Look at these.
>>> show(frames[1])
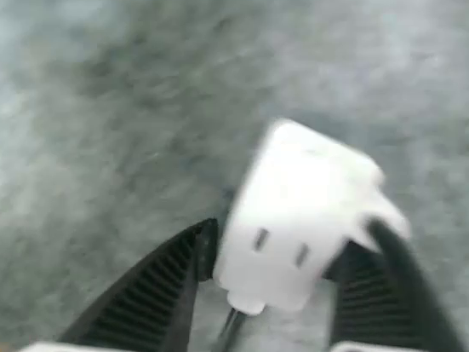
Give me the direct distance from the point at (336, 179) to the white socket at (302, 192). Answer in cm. 1.0cm.
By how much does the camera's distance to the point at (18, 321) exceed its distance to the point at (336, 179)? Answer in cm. 5.0cm.
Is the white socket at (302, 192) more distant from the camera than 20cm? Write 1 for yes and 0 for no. 0
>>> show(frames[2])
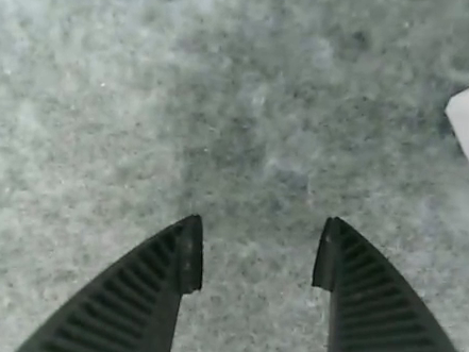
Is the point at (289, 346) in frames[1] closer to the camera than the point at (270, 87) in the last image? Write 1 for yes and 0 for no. 0
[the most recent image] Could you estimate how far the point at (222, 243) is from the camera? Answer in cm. 13.3cm.
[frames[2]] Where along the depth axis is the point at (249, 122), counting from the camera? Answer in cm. 12.3cm.
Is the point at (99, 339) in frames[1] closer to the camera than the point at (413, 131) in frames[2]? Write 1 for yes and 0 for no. 1
